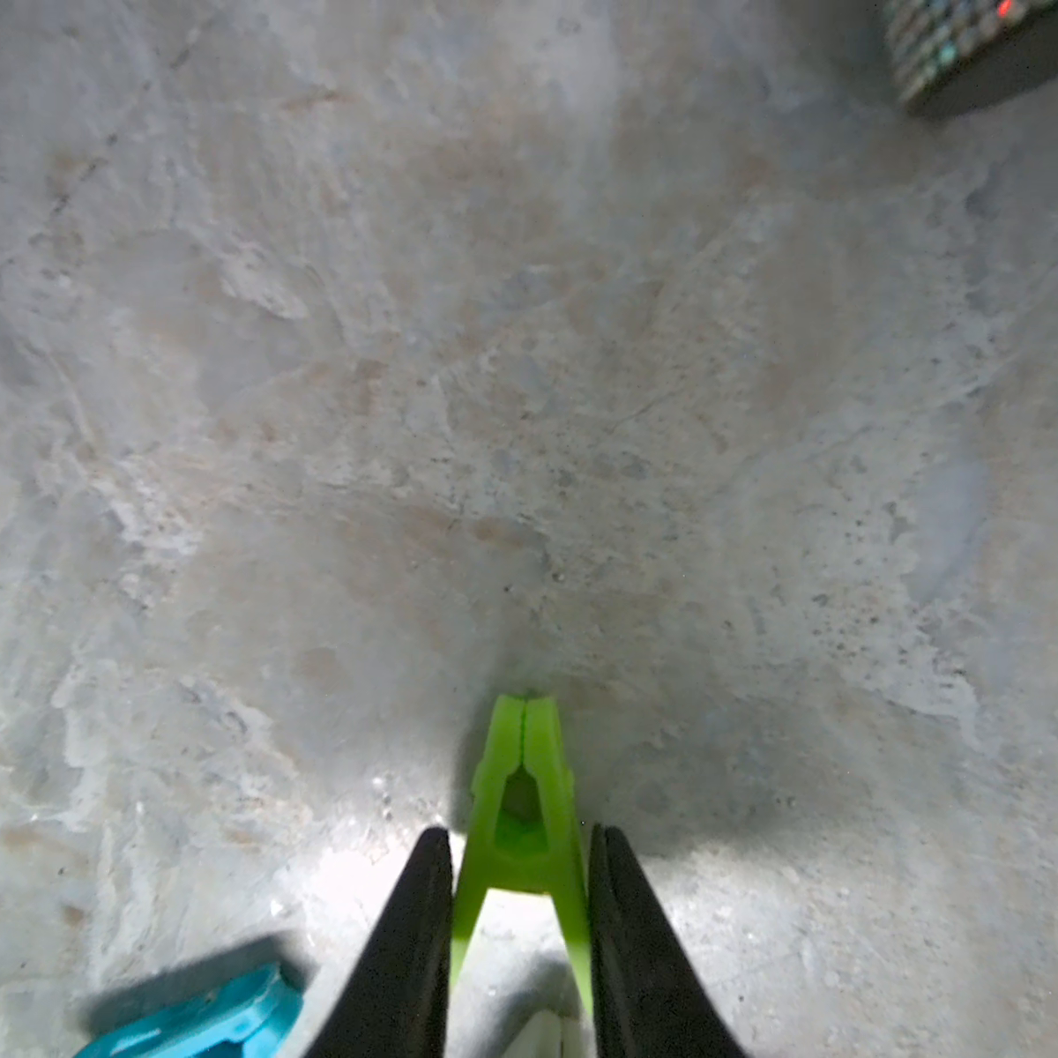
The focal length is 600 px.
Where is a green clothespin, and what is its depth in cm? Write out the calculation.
Location: (521, 843)
Endpoints: (463, 858), (583, 858)
Apparent size = 583 − 463 = 120 px
Actual size ≈ 1.8 cm
Depth = focal length × actual size ÷ apparent size = 600 × 1.8 ÷ 120 = 9.0 cm
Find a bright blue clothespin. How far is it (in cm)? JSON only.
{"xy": [250, 1011], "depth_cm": 10.3}
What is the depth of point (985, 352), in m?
0.09
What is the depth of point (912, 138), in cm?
8.2
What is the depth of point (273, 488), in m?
0.10
